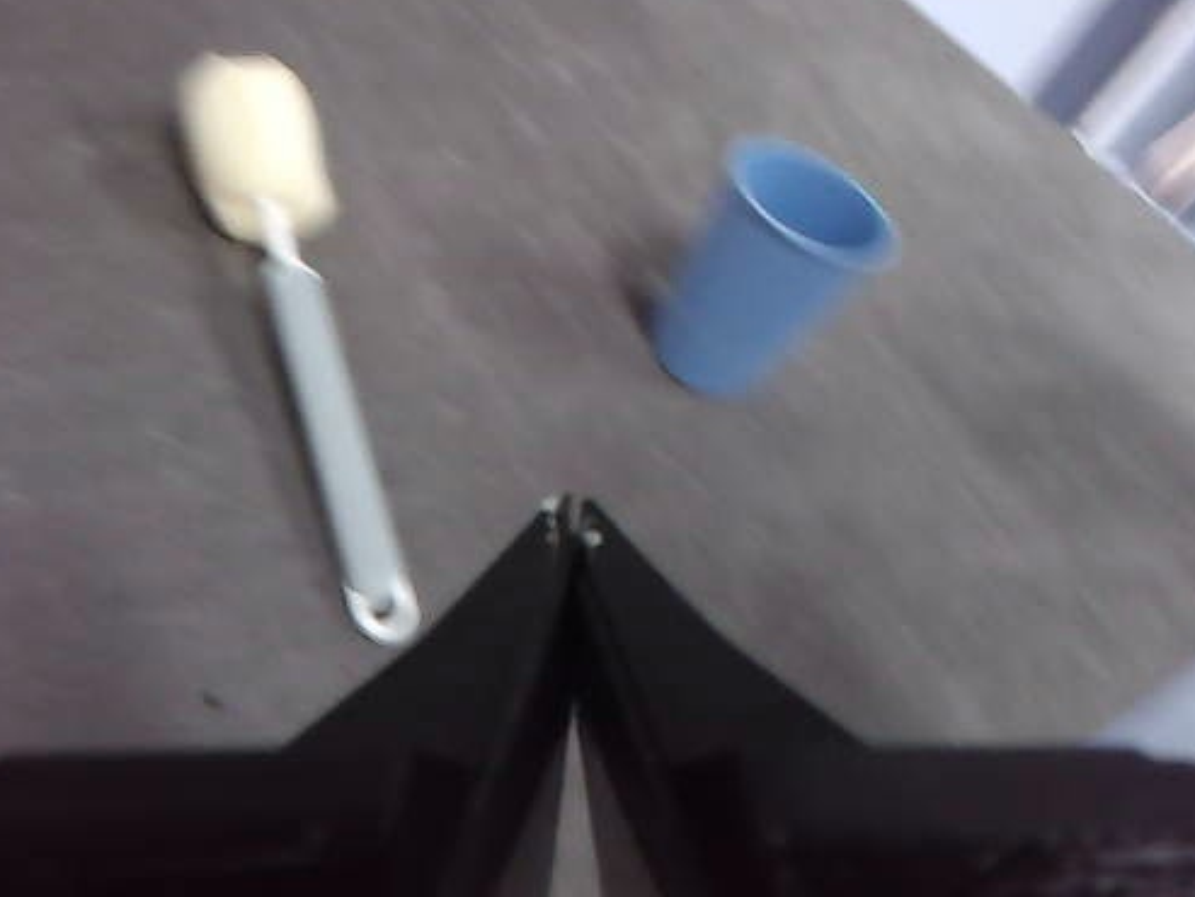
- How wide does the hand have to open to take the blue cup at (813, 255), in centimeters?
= 7.0
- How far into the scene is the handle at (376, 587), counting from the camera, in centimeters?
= 37.4
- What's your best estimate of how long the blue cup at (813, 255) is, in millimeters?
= 121
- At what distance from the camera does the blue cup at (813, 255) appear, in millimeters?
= 454
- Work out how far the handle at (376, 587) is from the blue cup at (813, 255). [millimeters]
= 218
